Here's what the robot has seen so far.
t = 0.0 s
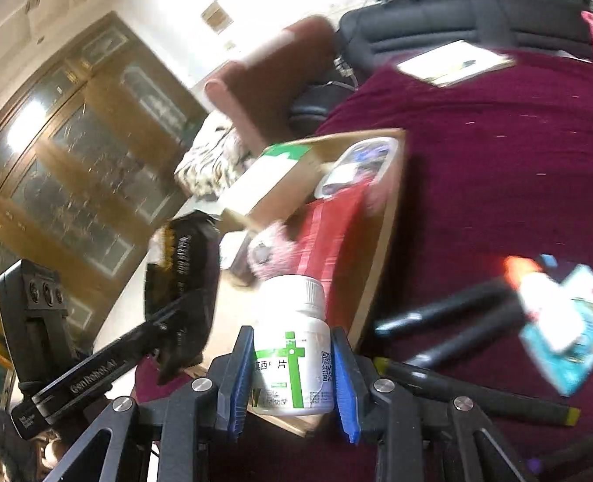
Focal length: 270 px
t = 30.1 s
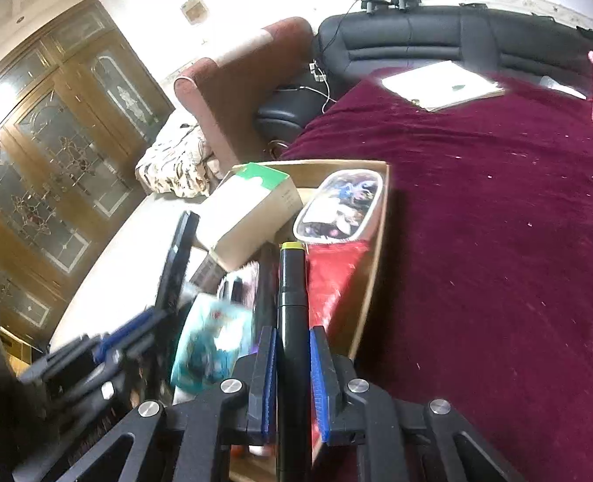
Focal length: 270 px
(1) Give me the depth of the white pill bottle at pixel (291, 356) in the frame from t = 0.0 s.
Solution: Its depth is about 9.3 centimeters.
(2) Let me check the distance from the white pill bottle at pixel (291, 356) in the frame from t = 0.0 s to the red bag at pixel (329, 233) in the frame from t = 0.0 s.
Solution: roughly 13.6 centimeters
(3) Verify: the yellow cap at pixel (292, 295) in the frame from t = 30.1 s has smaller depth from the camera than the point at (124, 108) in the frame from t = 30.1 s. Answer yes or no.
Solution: yes
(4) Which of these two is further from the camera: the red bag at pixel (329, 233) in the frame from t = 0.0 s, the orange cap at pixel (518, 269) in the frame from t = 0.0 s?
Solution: The red bag is more distant.
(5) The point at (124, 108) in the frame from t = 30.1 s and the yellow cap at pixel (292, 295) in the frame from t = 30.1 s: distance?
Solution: Approximately 326.7 centimeters.
